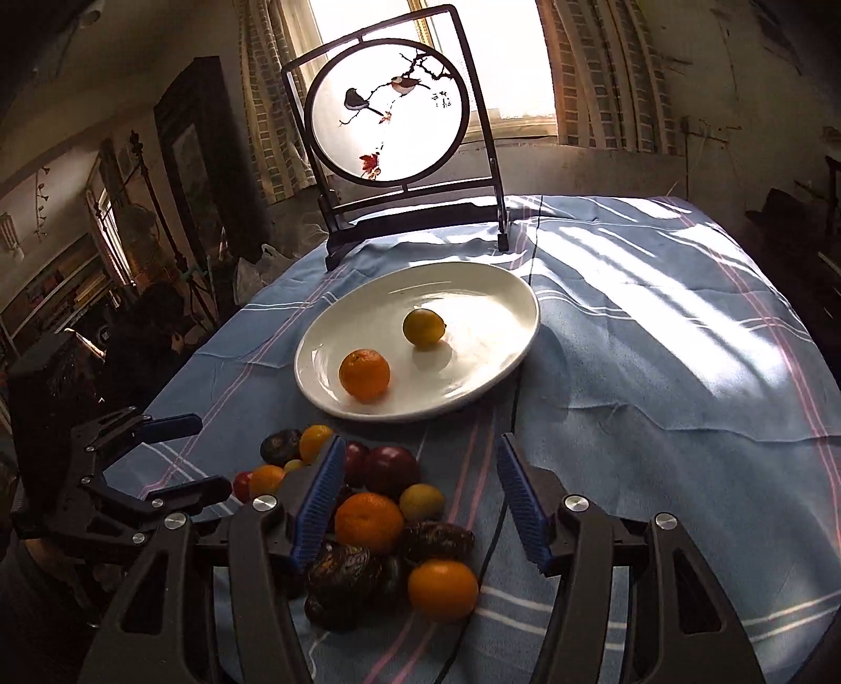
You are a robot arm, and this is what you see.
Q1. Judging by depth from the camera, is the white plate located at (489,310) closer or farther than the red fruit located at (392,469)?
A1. farther

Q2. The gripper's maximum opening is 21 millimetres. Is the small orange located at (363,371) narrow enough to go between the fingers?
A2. no

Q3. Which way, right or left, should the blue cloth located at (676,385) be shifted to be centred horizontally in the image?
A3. left

